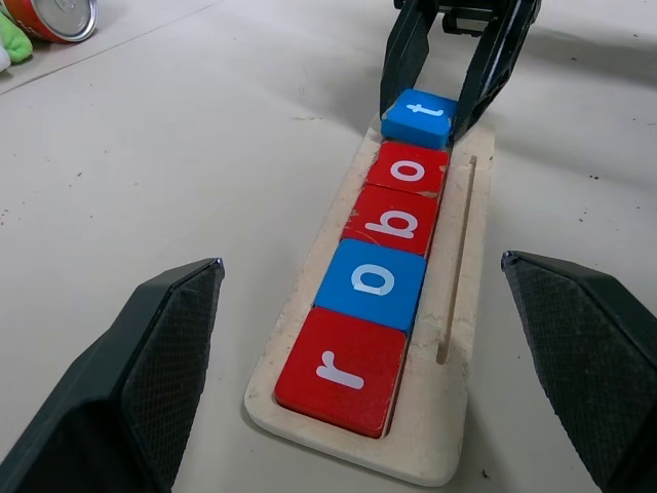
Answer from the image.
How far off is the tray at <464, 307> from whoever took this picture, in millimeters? 135 mm.
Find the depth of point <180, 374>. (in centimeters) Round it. 7 cm.
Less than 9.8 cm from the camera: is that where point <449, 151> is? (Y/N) N.
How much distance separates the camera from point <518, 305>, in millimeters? 94 mm.
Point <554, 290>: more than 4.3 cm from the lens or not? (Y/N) Y.
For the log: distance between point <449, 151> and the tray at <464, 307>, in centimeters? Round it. 9 cm.
